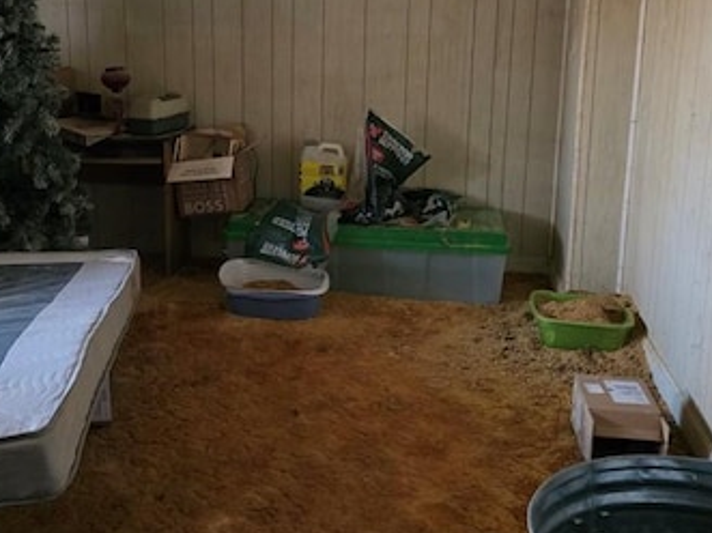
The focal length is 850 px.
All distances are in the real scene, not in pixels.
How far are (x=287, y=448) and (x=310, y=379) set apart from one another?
0.48 meters

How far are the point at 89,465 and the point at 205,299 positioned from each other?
1.41 metres

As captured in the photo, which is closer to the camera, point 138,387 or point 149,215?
point 138,387

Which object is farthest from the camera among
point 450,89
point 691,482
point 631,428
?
point 450,89

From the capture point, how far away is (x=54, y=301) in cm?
240

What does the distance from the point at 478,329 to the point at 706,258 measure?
1.11m

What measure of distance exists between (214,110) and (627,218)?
195cm

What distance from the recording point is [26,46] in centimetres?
291

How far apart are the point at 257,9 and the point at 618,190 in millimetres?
1820

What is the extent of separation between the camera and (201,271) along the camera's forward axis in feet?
13.7

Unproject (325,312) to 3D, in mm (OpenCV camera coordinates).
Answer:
(-136, 193, 3701)

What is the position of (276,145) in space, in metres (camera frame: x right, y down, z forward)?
(-0.40, -0.61, 4.21)

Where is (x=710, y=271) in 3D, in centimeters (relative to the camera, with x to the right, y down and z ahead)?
(100, 1, 262)

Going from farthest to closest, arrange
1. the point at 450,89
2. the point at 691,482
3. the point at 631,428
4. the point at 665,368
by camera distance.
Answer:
the point at 450,89, the point at 665,368, the point at 631,428, the point at 691,482

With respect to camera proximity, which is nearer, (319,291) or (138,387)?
(138,387)

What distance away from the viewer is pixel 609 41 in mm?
3503

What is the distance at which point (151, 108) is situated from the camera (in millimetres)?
3794

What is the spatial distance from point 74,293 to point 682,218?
1.94 meters

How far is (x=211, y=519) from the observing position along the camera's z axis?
2.28m

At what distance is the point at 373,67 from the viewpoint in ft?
13.3

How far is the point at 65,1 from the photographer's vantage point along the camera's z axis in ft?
13.2

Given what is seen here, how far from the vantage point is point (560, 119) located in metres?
4.08

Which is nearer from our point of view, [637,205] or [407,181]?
[637,205]
